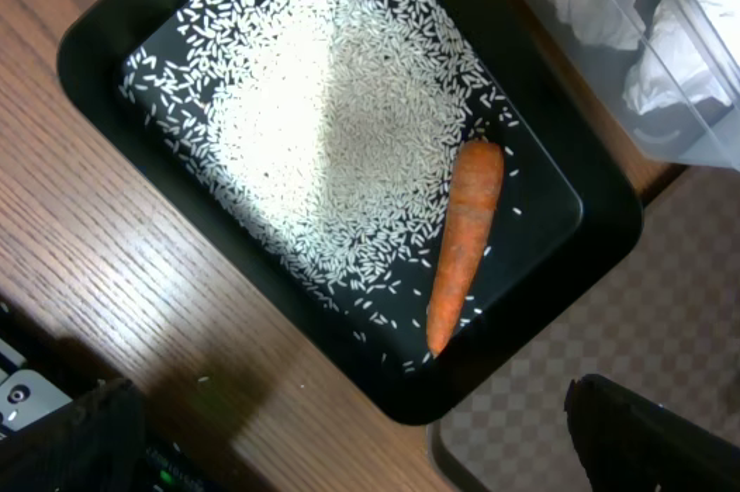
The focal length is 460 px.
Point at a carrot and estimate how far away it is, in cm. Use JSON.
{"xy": [479, 173], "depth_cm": 24.9}
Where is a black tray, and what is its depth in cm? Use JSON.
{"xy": [553, 253], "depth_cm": 29.2}
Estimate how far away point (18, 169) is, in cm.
24.4
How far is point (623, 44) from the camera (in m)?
0.222
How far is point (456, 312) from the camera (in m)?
0.274
